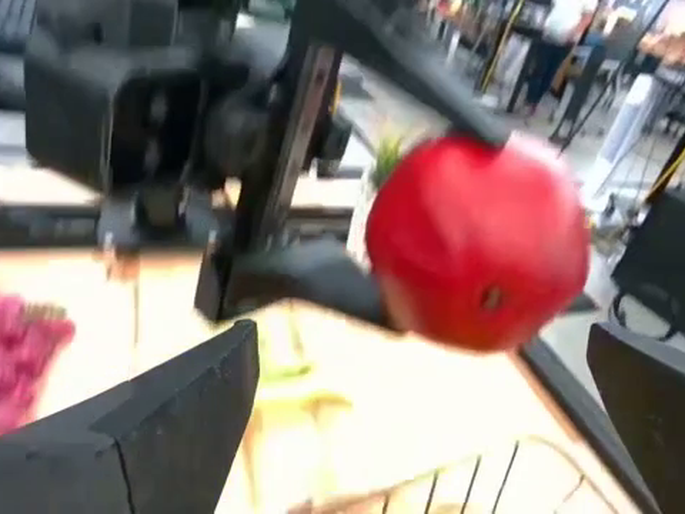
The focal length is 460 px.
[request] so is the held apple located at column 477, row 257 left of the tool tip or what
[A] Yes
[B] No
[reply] B
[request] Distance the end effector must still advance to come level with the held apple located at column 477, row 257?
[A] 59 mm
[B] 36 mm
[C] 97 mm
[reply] B
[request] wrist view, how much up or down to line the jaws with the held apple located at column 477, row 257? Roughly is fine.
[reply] Up: 7 mm.
